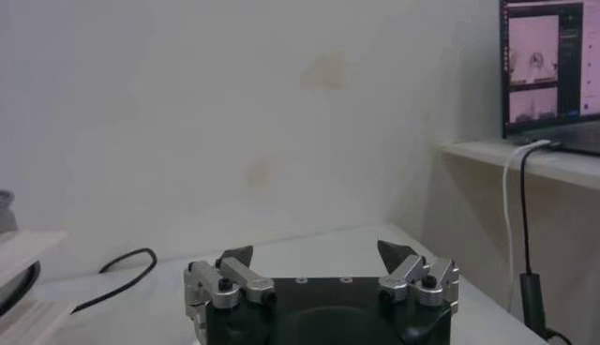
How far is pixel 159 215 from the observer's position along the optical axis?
0.575 m

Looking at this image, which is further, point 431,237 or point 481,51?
point 431,237

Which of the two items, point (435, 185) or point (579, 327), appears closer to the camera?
point (435, 185)

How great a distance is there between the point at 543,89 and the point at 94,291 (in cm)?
89.6

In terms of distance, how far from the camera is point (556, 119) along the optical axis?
60.4 cm

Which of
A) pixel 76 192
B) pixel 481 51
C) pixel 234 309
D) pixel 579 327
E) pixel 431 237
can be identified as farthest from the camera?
pixel 579 327

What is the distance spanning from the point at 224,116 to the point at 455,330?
47.7cm

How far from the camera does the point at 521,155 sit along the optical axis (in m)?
0.470

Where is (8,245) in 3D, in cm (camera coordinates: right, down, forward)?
(-21.6, 4.9, 22.5)

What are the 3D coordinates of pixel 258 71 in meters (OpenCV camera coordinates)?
(-0.080, -0.191, 0.555)

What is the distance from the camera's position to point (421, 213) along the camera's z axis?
0.696 meters

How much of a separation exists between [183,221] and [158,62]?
0.941 feet

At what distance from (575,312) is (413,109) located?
2.597 ft

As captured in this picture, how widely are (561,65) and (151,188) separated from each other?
0.815 m

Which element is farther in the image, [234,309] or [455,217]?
[455,217]

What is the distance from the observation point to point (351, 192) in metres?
0.647

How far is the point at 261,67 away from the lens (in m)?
0.554

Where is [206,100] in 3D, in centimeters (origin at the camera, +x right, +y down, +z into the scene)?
(-17.0, -13.7, 54.7)

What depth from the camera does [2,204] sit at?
0.251 m

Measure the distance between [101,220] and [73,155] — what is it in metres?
0.125

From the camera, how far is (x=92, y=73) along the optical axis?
50.2 cm

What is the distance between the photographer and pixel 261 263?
1.806 ft

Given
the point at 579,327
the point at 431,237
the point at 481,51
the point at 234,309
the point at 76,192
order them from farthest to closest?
1. the point at 579,327
2. the point at 431,237
3. the point at 481,51
4. the point at 76,192
5. the point at 234,309
